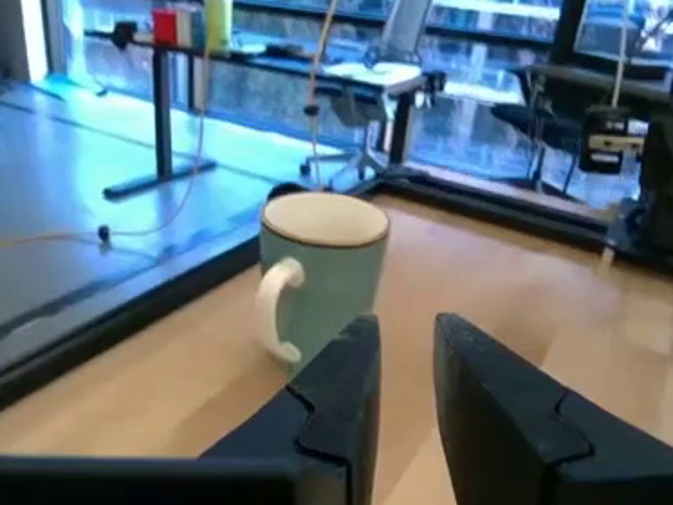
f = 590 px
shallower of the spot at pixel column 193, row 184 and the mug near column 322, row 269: mug near column 322, row 269
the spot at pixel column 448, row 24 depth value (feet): 10.8
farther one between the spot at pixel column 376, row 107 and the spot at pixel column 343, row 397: spot at pixel column 376, row 107
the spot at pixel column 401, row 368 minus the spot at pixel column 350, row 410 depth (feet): 1.3
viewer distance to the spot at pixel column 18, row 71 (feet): 15.3
